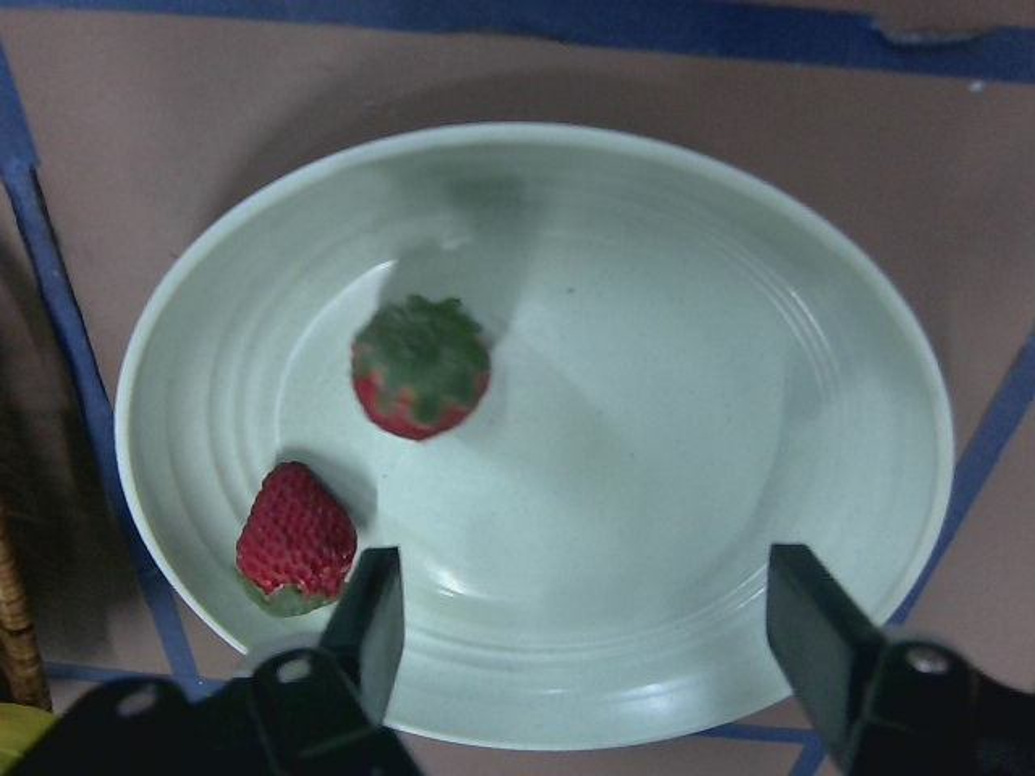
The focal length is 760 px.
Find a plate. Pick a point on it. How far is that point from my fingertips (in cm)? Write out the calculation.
Where the fingertips would meet: pixel (584, 569), depth ≈ 15.9 cm
Plate: pixel (717, 388), depth ≈ 18.0 cm
Forward = object depth − fingertip depth = 18.0 − 15.9 = 2.1 cm
Right of the fingertips ≈ 3.3 cm
Down from the fingertips ≈ -3.8 cm
Distance = √(forward² + right² + down²) = √(2.1² + 3.3² + (-3.8)²) = 5.5 cm
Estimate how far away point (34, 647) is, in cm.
21.2
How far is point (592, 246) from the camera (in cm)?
15.7
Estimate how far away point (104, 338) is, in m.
0.19
